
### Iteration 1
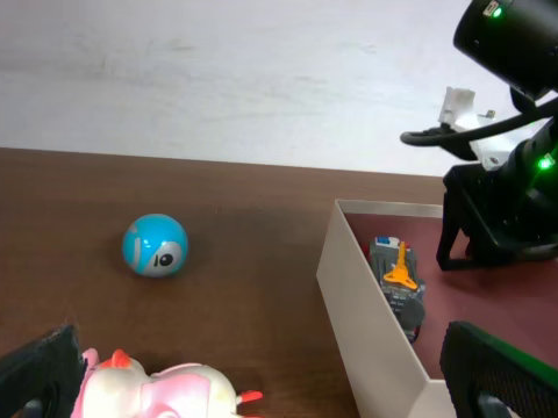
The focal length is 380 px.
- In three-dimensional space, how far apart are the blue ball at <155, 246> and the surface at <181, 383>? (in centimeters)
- 14.3 cm

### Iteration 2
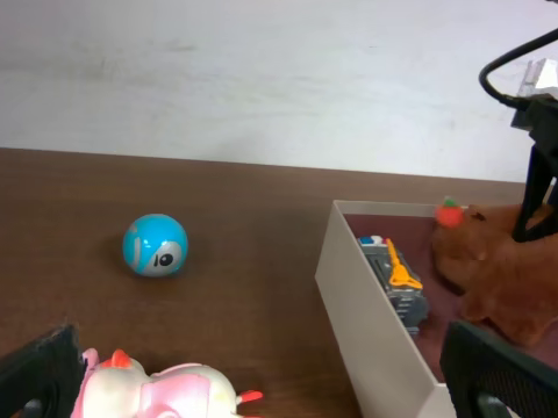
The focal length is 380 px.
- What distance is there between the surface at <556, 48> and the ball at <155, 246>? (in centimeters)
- 68.1 cm
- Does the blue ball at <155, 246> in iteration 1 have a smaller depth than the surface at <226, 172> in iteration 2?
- yes
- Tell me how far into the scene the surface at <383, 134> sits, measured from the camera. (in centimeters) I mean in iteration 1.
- 63.8 cm
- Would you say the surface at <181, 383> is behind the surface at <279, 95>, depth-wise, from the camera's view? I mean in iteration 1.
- no
